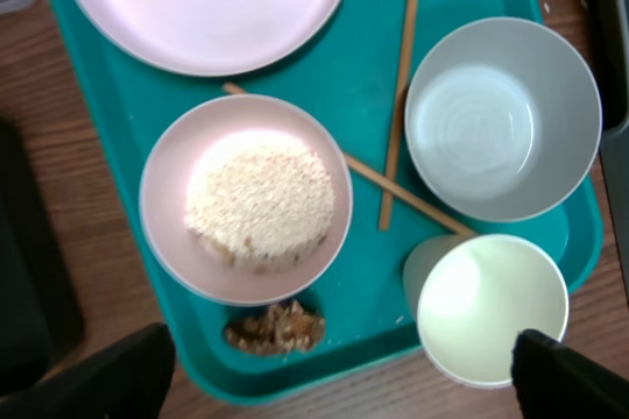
Query: Check whether the teal tray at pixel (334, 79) sits less than 16 cm away from the jaw tips. Yes or no?
Result: No
Query: To aim at the round white plate at pixel (195, 36), where should the TCP go, across and up or down? Use cm.
Result: left: 10.0, then up: 6.6
Query: How much reach is still needed along the approach axis to get level with the round white plate at pixel (195, 36)? Use cm.
Result: 20.5
